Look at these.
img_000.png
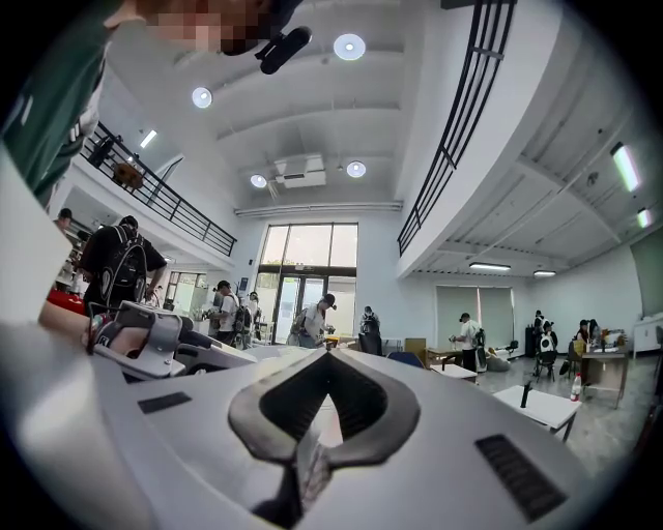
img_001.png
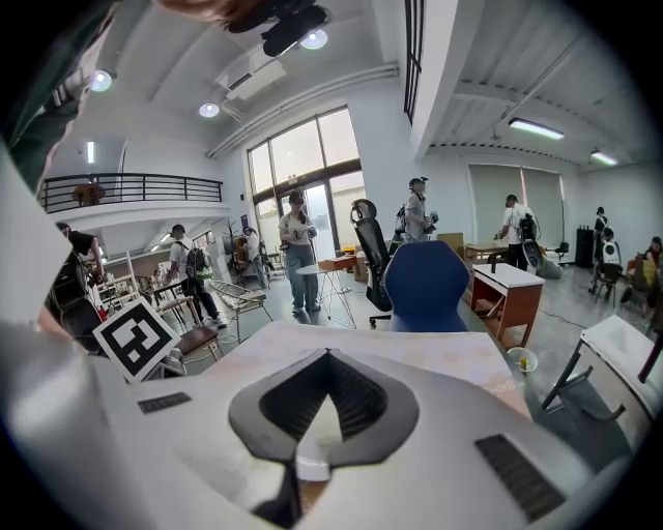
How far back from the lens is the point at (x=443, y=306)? 0.71 m.
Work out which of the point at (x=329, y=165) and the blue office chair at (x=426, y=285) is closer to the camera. The blue office chair at (x=426, y=285).
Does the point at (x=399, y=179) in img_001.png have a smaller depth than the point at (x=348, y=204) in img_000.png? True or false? True.
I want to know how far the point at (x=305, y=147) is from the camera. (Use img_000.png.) 3.88 m.
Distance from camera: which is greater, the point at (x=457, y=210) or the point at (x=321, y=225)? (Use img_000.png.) The point at (x=321, y=225).
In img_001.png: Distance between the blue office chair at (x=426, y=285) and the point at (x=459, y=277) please 0.17 m.
